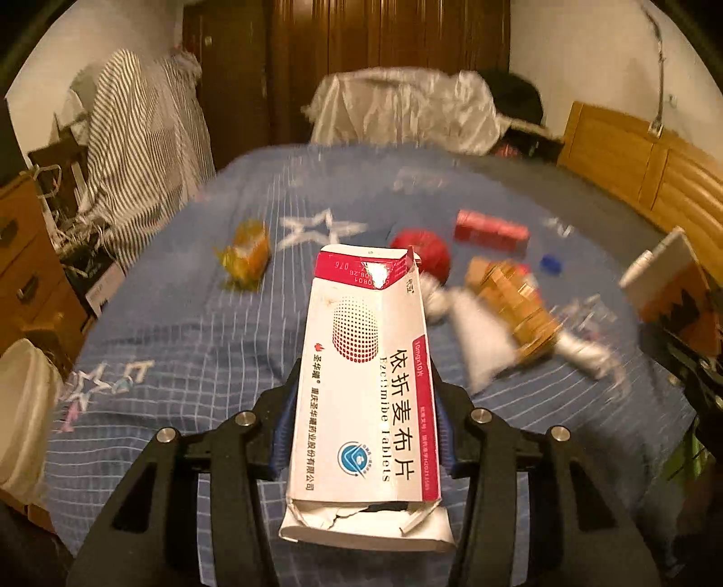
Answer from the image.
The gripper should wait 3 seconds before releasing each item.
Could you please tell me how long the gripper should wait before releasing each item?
It should wait 3 seconds before releasing each item.

From the yellow wrapper at (246, 253), how far is the red carton at (490, 230)?
Approximately 0.370 metres.

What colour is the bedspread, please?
The bedspread is blue.

Looking at this photo, would you say the yellow wrapper at (246, 253) is nearer to the camera than the red carton at (490, 230)? Write 1 for yes and 0 for no.
1

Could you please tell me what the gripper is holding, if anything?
A medicine box of Ezetimibe Tablets

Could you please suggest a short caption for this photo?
Gripper above a cluttered bed

